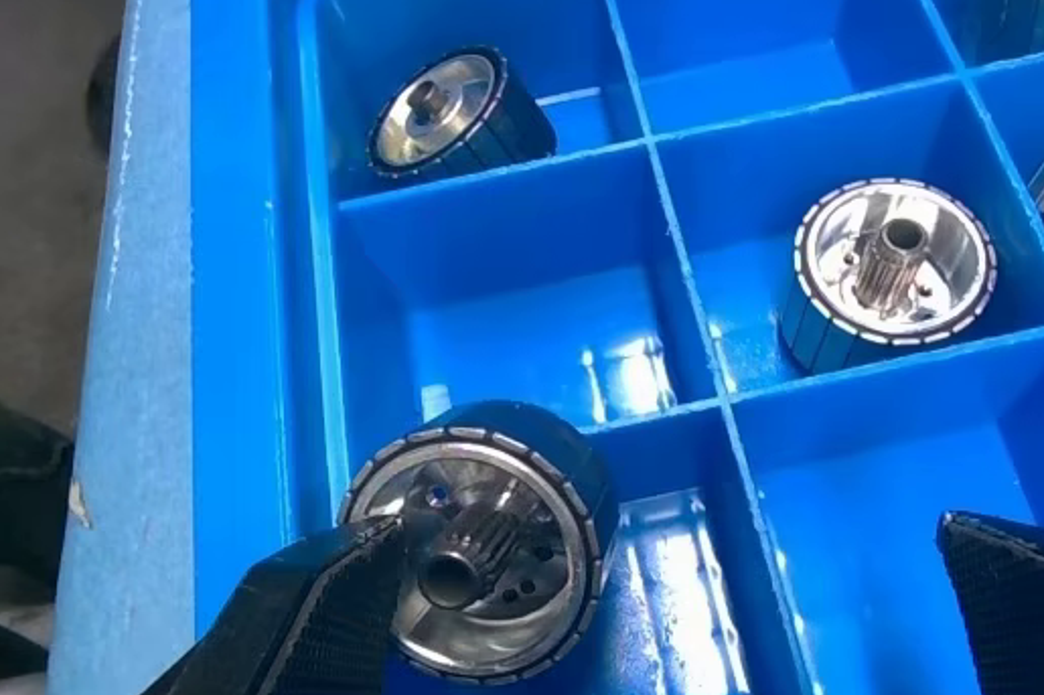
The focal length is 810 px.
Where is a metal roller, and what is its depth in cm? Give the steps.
Location: (499, 491)
Edges: (438, 417), (552, 663)
Size in the image = √((552 − 438)² + (663 − 417)²) = 271 px
True size ≈ 3.8 cm
Depth = focal length × true size ÷ size in the image = 810 × 3.8 ÷ 271 = 11.4 cm
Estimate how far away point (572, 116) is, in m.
0.18
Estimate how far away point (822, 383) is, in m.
0.12
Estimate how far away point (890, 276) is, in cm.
13.5
